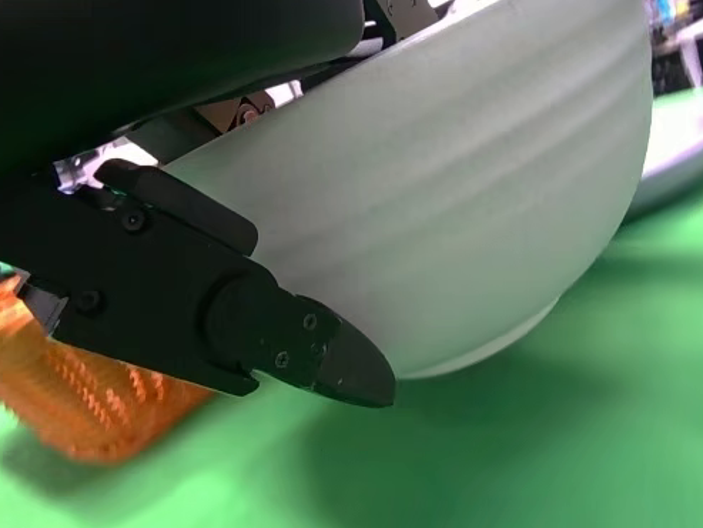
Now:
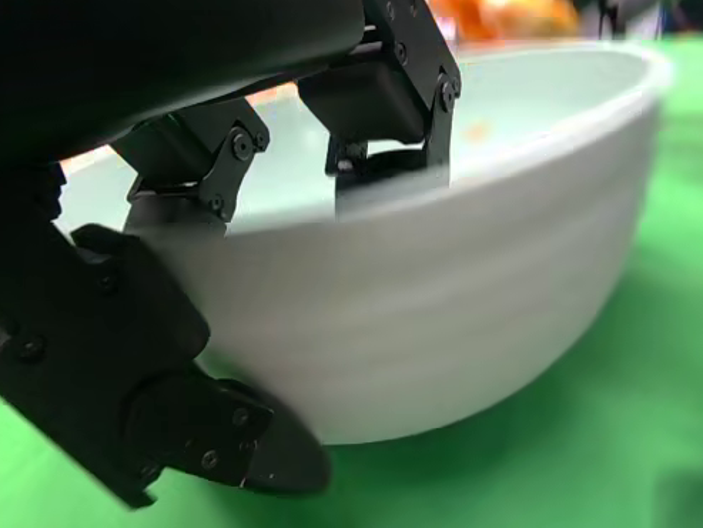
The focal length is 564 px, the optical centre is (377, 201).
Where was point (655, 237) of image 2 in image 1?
out of view
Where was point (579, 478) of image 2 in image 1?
out of view
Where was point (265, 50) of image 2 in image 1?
on the gripper
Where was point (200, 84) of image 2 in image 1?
on the gripper
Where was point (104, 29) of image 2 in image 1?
on the gripper
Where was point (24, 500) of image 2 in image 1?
out of view
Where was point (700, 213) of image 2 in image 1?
out of view
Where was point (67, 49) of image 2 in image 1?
on the gripper
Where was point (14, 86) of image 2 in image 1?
on the gripper
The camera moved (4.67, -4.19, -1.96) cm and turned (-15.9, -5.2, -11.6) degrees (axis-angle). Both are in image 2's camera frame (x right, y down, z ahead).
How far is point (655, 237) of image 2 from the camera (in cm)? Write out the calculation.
Match in image 1: out of view, so can't triangulate
Estimated depth ~ 26.4 cm
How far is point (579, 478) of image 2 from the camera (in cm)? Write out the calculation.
Match in image 1: out of view, so can't triangulate
Estimated depth ~ 15.7 cm
